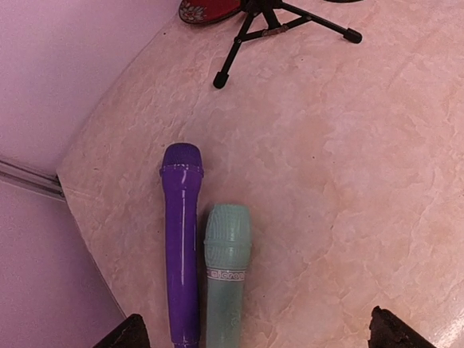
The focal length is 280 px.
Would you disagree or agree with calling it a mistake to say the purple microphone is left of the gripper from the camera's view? Disagree.
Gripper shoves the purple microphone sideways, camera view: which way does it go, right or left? Left.
